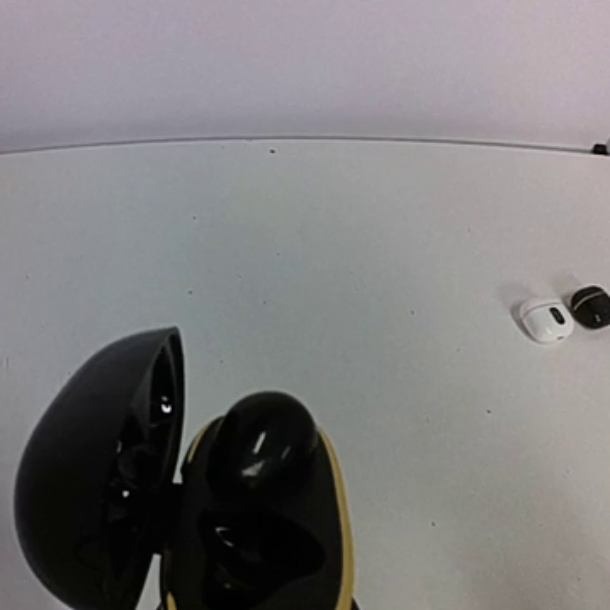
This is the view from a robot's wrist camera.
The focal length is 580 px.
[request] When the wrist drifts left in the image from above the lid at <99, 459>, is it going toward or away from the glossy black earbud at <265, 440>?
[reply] away from
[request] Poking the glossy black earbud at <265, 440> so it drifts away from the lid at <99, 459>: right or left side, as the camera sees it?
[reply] left
